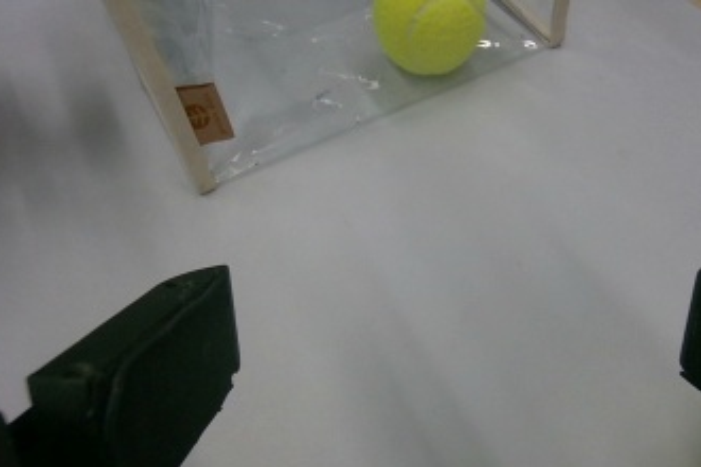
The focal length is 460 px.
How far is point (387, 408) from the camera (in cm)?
19.6
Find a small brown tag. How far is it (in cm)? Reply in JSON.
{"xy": [200, 98], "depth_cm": 21.8}
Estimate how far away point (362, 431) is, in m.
0.191
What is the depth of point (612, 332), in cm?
21.1
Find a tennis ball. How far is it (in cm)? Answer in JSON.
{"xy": [428, 28], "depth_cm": 25.0}
